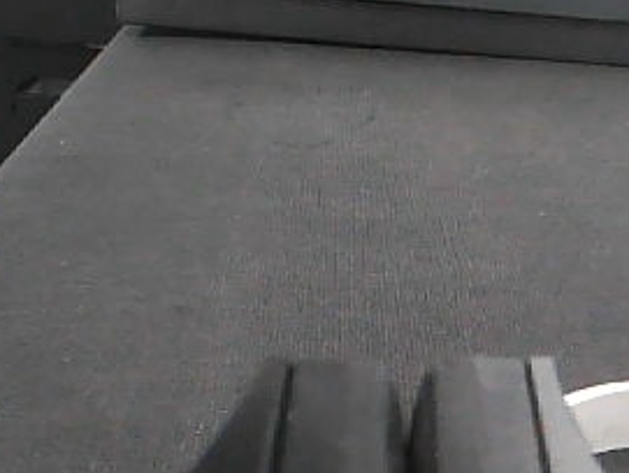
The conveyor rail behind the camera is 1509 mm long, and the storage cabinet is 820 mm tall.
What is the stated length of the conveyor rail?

1509 mm

So how much further back is point x=198, y=100 than point x=581, y=448, then?

70.2 cm.

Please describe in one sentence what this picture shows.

The picture shows a broad grey, finely textured surface with two gripper fingers at the bottom edge, part of a white curved object at the lower right, and a raised dark edge along the top.

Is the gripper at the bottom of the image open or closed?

Nearly closed

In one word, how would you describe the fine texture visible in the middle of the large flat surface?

Ribbed

